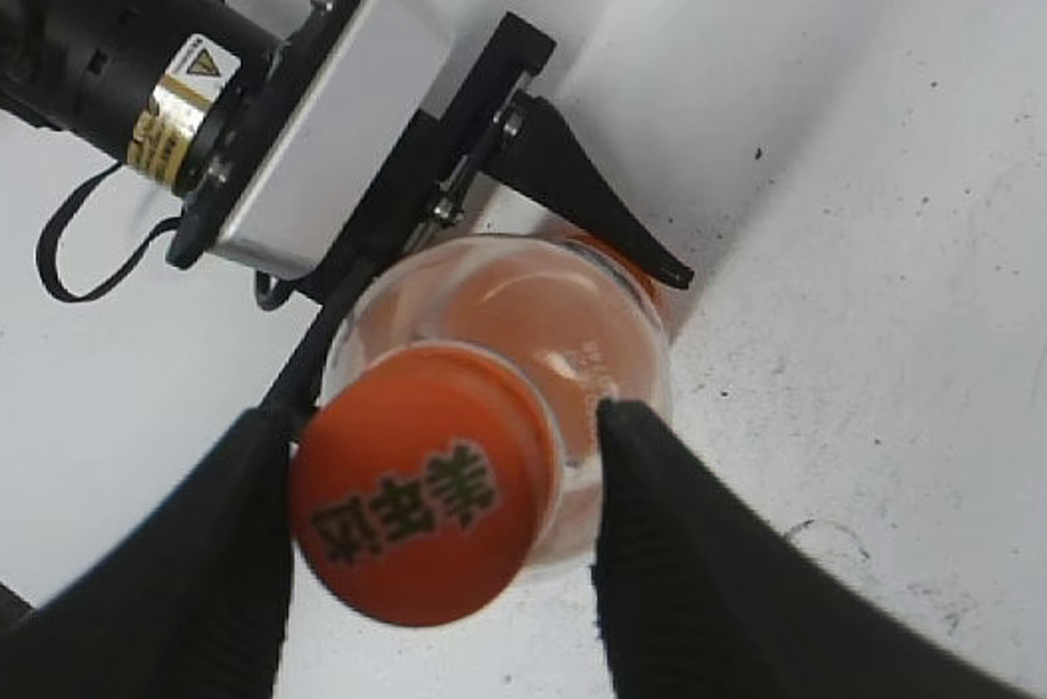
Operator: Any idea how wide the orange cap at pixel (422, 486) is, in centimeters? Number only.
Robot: 3.1
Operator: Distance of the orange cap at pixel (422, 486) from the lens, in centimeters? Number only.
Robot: 10.4
